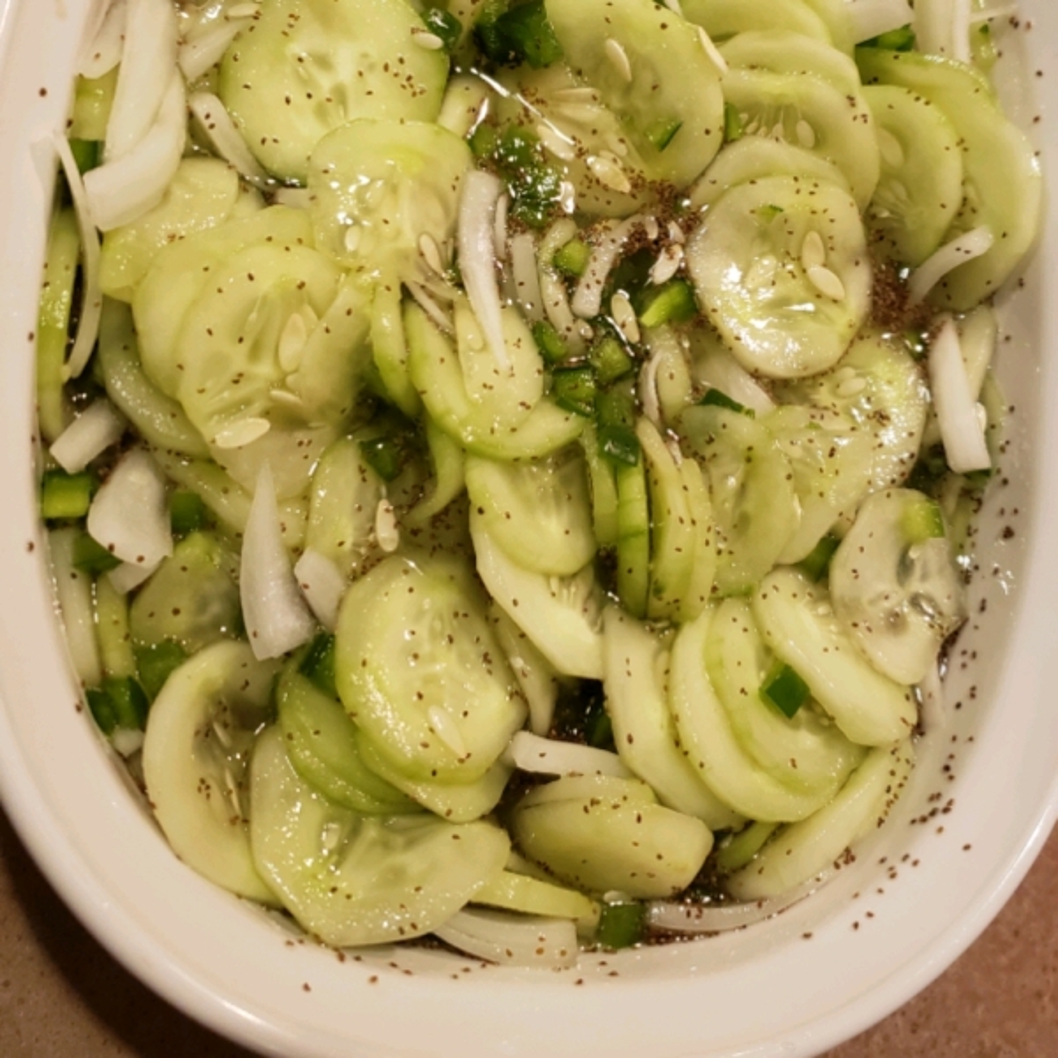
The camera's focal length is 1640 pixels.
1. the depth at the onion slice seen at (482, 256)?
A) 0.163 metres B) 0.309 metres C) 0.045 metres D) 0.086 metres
B)
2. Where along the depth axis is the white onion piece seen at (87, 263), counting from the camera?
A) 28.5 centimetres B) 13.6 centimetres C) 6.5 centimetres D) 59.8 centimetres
A)
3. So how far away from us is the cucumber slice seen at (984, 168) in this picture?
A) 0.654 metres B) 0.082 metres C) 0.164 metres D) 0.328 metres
D)
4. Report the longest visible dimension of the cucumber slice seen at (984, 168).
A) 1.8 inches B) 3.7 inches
A)
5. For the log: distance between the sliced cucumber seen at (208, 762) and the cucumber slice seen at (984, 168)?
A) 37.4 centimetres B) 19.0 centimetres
B)
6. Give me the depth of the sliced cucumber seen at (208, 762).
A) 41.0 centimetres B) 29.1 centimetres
B)
